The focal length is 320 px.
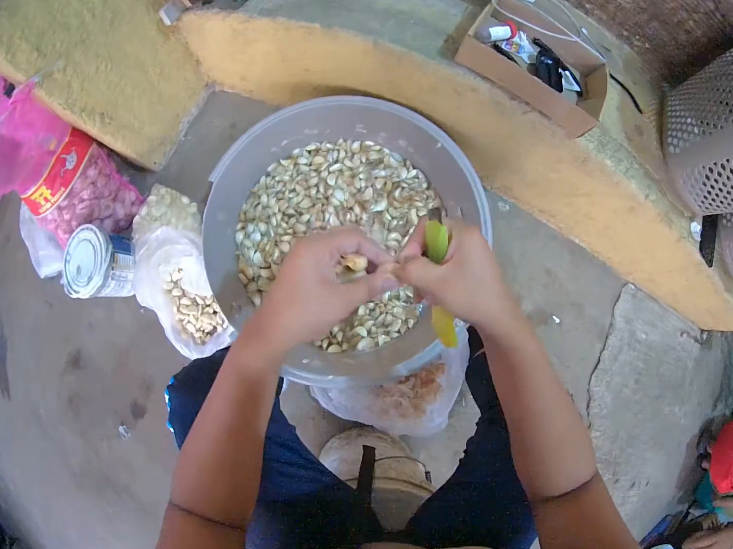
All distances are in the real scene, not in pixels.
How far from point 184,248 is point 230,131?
1.278 ft

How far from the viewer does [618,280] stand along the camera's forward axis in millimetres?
852

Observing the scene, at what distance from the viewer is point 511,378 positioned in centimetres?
23.8

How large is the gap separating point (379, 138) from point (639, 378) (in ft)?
3.997

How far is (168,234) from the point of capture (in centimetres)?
64.0

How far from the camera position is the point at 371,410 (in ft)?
2.093

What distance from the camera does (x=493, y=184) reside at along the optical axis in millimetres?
804

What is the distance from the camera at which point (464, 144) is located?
0.667m

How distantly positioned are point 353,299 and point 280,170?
0.602 metres

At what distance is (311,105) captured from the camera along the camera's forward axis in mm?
615

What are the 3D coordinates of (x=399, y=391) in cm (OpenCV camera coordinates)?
(6.4, 23.7, 62.0)

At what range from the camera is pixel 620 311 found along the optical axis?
850mm

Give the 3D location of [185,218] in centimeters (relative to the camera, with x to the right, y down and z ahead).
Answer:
(-48.1, -15.2, 74.5)

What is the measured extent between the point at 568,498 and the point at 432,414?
44.0 centimetres

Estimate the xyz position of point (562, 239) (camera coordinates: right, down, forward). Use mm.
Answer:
(587, -114, 838)

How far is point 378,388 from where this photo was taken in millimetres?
639

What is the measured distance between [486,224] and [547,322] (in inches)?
17.68
